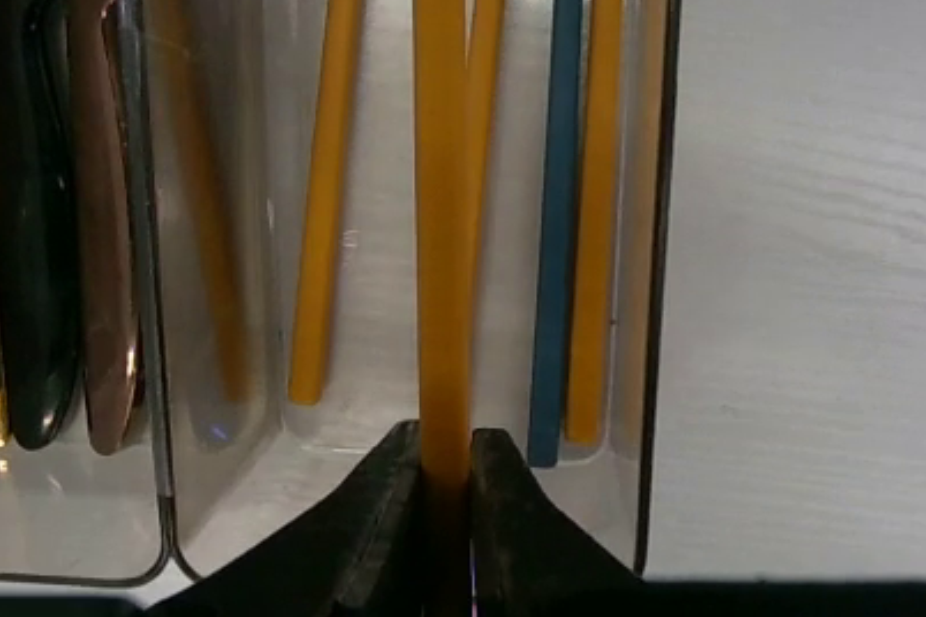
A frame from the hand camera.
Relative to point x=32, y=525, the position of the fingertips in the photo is higher.
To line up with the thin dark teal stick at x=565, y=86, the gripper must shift right.
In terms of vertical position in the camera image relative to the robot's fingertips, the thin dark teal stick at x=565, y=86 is further up.
